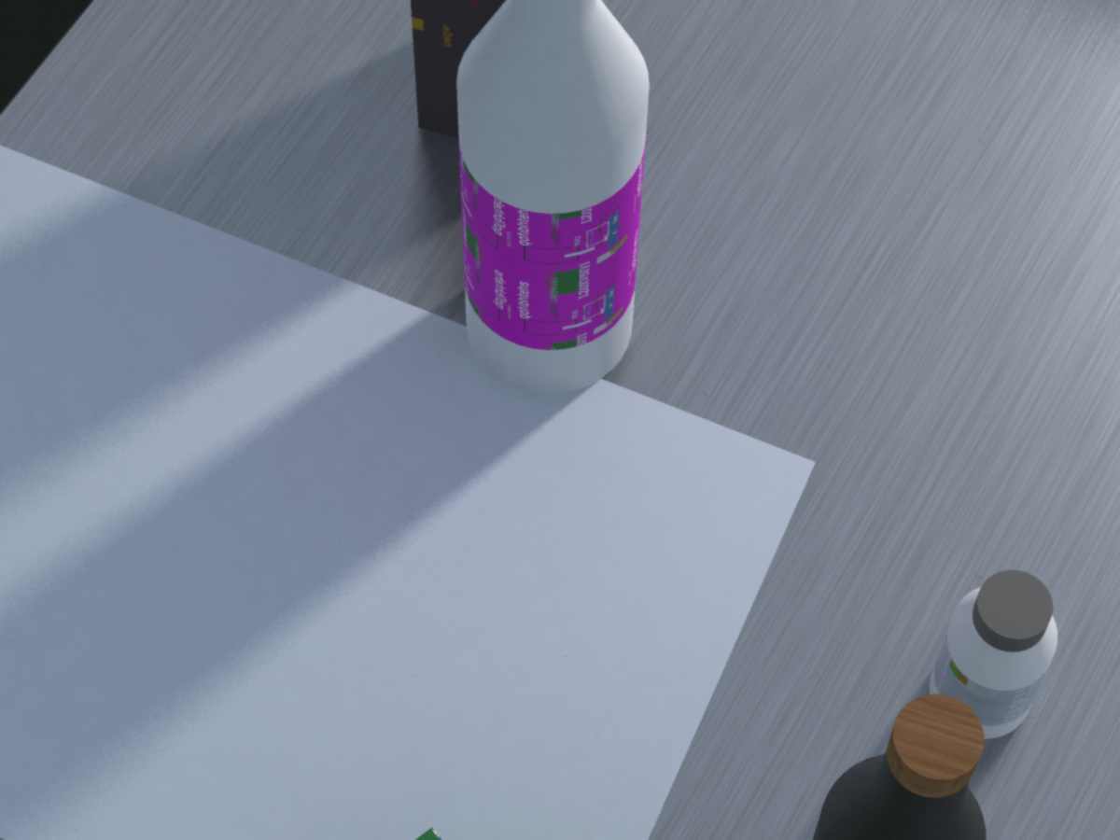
Estimate the distance that separates point [491, 272] and the bottle seen at [998, 650]. 263 mm
What is the depth value of the bottle seen at [998, 650]? 1044 mm
distance from camera to point [103, 450]? 1167 mm
Please report the distance between the lens and point [450, 71]. 1202 mm
How far does the camera sit from point [446, 57]? 1193 mm
Estimate the camera's range to point [506, 133]. 1015 mm
depth from camera for point [817, 795] 1095 mm
From this vantage point, how far off is point [491, 272]? 1108 mm
